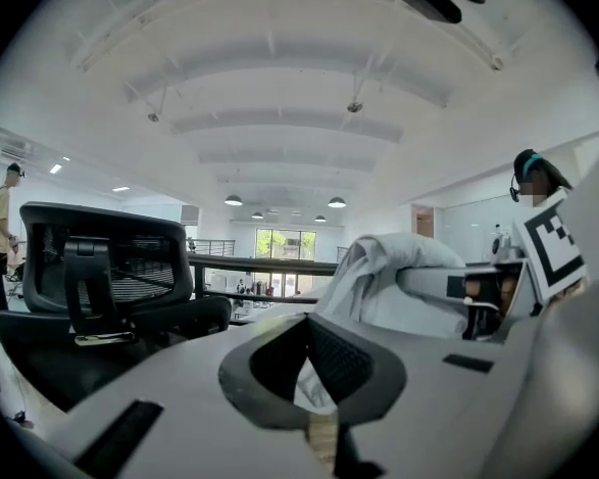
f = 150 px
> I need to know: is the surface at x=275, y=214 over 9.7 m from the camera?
no
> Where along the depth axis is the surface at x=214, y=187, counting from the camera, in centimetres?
about 524.6 cm
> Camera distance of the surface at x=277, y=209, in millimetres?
about 6765 mm
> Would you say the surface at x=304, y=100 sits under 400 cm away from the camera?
yes
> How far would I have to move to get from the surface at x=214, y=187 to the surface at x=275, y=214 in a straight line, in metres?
about 2.741 m
